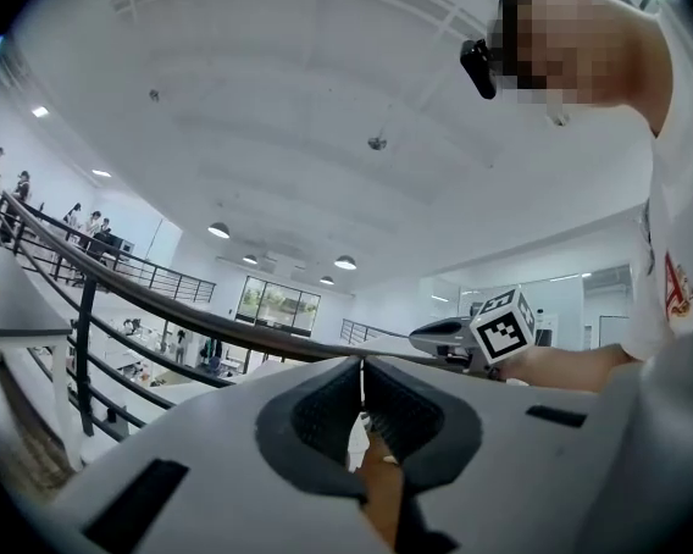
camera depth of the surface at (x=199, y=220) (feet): 16.6
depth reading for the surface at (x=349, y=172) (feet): 10.3
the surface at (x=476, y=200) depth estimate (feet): 7.3
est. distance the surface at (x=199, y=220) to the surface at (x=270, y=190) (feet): 10.3
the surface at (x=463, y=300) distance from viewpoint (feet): 13.3
